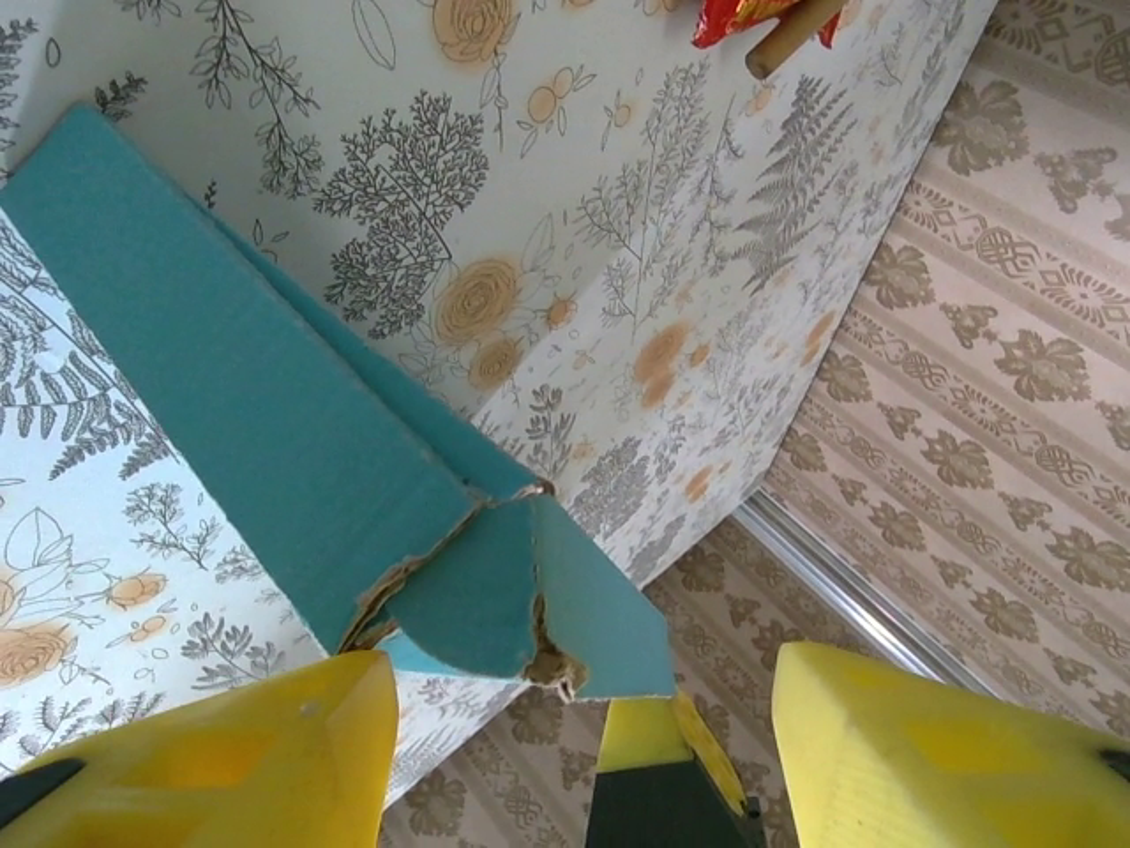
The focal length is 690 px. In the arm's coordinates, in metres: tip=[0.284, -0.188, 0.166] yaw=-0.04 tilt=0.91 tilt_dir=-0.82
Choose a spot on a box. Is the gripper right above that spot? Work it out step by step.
Box: at (497, 599)
Spot straight below the gripper: (527, 614)
Offset right in the image: about -0.002 m
Offset up in the image: about 0.003 m
Image right, in the arm's axes = (cos(yaw), sin(yaw)) = (cos(-0.04), sin(-0.04)) = (0.999, -0.040)
Image up, in the arm's axes = (-sin(yaw), cos(yaw)) = (0.040, 0.999)
Move = offset right * image right + offset up * image up = -0.002 * (0.999, -0.040) + 0.003 * (0.040, 0.999) = (-0.002, 0.003) m
New position = tip + move = (0.284, -0.188) + (-0.002, 0.003) = (0.282, -0.185) m
Length of the move = sqrt((-0.002)^2 + 0.003^2) = 0.004 m
Lined up (within 0.02 m)? 0.004 < 0.02, so yes
